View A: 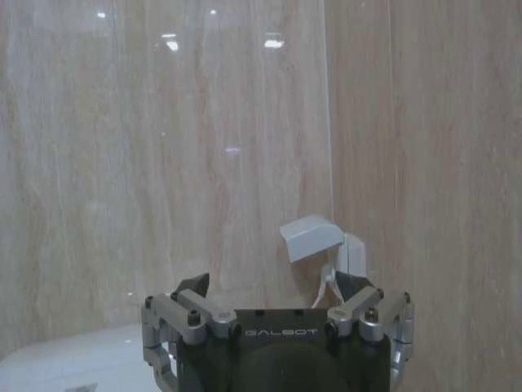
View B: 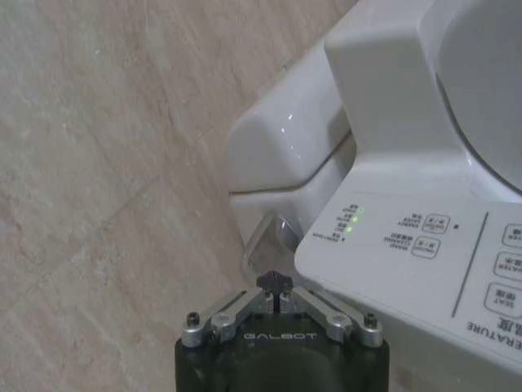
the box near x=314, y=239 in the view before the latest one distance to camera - 0.482m
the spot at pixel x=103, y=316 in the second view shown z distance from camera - 0.322m
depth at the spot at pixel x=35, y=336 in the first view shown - 0.546m
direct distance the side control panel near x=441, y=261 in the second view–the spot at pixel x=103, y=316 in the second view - 0.352m
